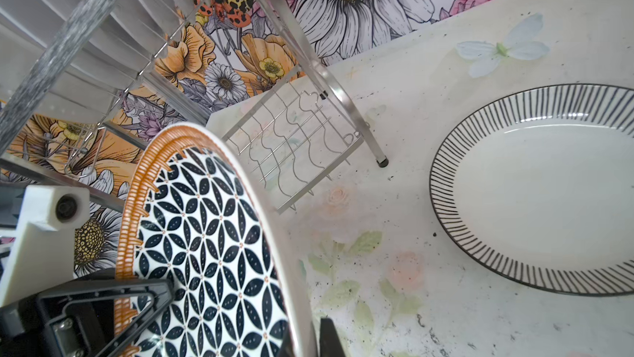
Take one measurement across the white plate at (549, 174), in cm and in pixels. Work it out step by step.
Physical size: about 21.2 cm
Opposite edges: (548, 86), (548, 290)
Size in pixels = 290 - 86 = 204 px
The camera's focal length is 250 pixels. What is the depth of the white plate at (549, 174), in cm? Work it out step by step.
Depth = focal length * physical size / size in pixels = 250 * 21.2 / 204 = 26.0 cm
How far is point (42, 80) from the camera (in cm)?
16.8
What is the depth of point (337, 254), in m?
0.360
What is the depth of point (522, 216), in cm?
26.6
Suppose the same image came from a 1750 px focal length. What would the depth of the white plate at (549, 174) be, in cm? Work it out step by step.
Depth = focal length * physical size / size in pixels = 1750 * 21.2 / 204 = 181.9 cm
